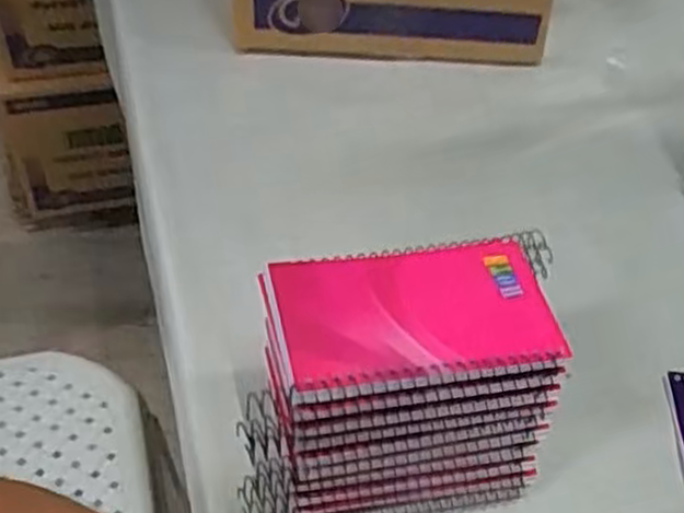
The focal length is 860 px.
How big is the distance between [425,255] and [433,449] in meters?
0.10

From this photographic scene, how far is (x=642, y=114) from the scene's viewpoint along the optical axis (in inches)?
30.74

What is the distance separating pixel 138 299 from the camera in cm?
167.8

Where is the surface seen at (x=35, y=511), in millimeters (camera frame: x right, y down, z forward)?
(-118, 99, 340)

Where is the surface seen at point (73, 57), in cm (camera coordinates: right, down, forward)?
(-47.9, -35.6, 163.4)

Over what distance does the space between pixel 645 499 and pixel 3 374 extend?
2.022 feet

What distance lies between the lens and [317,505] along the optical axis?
0.43 metres

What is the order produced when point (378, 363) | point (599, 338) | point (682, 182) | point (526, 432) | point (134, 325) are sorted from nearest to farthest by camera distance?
point (378, 363)
point (526, 432)
point (599, 338)
point (682, 182)
point (134, 325)

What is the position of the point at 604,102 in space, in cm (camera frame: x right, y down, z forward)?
(24.3, -14.2, 79.1)

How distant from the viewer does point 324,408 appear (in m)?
0.38

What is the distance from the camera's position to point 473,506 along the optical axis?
1.495 feet

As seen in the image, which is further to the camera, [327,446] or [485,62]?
[485,62]

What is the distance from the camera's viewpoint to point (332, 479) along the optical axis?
417mm

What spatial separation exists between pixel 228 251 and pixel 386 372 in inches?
14.74

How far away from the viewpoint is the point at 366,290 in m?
0.41

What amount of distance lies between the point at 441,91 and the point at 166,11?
28.7 centimetres

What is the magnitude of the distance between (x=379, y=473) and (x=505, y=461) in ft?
0.23

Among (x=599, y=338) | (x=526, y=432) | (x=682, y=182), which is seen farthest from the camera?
(x=682, y=182)

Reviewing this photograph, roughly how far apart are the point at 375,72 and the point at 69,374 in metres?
0.41

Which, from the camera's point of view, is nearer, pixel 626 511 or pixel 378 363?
pixel 378 363

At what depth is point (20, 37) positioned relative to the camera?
1.64 meters

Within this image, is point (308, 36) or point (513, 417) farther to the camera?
point (308, 36)

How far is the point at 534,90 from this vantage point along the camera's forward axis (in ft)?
2.66
